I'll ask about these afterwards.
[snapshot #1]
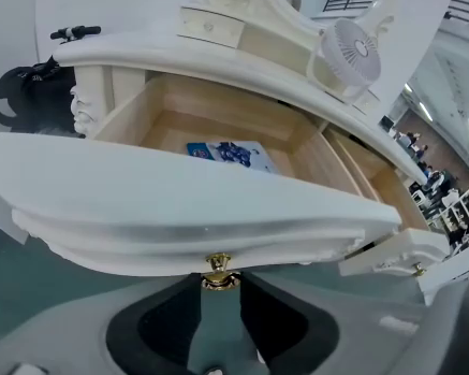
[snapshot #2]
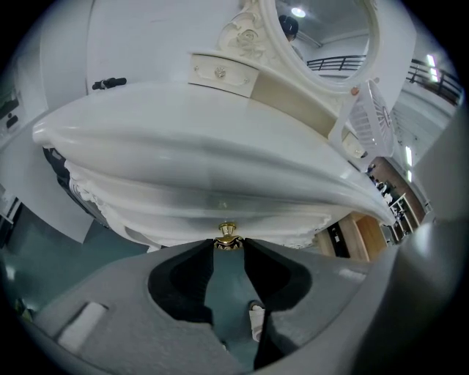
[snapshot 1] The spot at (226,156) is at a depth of 259 mm.
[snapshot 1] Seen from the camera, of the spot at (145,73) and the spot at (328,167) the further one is the spot at (328,167).
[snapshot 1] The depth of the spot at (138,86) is 195 mm.
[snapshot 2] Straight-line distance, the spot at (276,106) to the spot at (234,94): 130 mm.
